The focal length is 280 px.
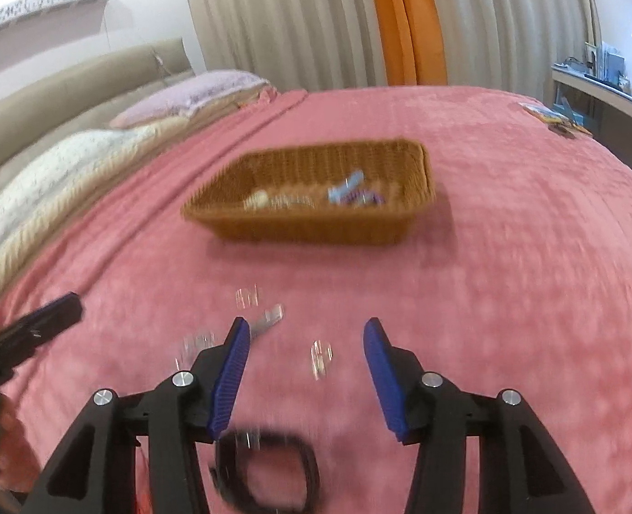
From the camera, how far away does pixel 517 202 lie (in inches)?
11.71

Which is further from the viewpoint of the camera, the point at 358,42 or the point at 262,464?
the point at 358,42

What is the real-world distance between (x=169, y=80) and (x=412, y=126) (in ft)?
4.858

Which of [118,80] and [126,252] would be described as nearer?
[126,252]

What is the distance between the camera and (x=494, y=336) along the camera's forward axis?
0.180m

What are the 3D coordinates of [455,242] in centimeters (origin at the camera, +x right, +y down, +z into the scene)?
(14.6, -1.5, 26.9)

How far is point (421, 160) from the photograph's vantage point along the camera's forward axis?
0.962 feet

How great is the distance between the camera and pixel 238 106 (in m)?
1.067

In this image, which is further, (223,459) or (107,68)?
(107,68)

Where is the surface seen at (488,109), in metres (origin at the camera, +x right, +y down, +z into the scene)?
(0.551, -0.465, 0.678)

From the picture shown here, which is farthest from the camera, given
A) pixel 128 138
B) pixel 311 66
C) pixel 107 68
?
pixel 311 66

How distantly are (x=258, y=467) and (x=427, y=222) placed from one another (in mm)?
290

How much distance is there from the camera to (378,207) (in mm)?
234

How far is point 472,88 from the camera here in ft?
3.132

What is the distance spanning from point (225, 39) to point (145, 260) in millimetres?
2186

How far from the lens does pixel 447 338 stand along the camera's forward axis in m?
0.191

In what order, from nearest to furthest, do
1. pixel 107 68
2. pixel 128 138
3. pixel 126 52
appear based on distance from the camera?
pixel 128 138 < pixel 107 68 < pixel 126 52

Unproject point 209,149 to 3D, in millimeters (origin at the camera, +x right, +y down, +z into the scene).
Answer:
(-288, -292, 689)

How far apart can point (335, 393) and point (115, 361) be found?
22.7 centimetres

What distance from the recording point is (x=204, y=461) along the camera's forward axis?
0.146 metres

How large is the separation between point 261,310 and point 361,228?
0.119 meters

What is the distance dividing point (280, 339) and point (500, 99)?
3.835 ft

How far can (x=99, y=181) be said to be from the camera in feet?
1.705
